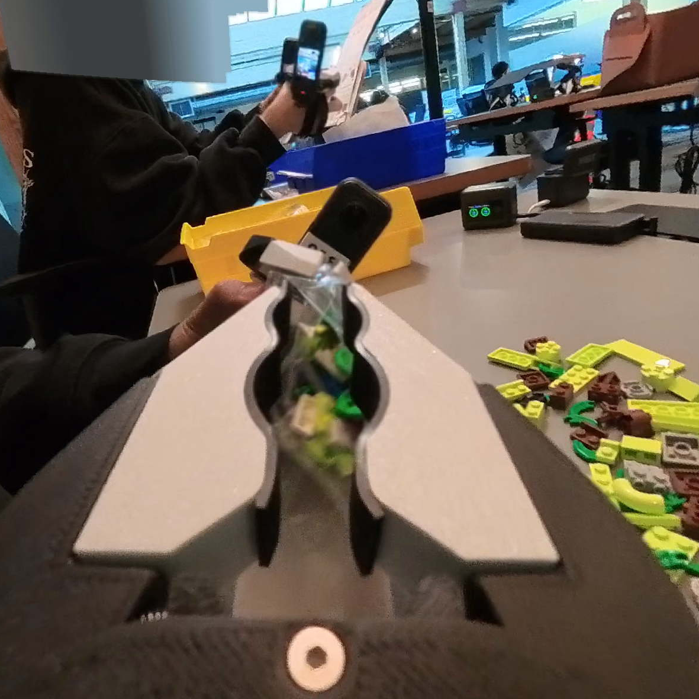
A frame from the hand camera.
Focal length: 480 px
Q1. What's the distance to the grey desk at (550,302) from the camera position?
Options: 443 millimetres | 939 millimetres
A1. 443 millimetres

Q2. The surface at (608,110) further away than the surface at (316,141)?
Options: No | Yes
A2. Yes

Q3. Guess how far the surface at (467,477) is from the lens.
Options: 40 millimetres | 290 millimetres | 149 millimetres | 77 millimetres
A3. 77 millimetres

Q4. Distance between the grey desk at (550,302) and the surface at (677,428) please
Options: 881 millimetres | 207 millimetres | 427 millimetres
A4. 207 millimetres

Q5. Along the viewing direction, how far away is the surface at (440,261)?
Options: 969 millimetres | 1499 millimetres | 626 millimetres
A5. 626 millimetres

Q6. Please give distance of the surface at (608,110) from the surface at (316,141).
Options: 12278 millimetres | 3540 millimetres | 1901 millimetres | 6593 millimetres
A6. 1901 millimetres

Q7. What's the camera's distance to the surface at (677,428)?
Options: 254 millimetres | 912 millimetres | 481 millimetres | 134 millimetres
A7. 254 millimetres

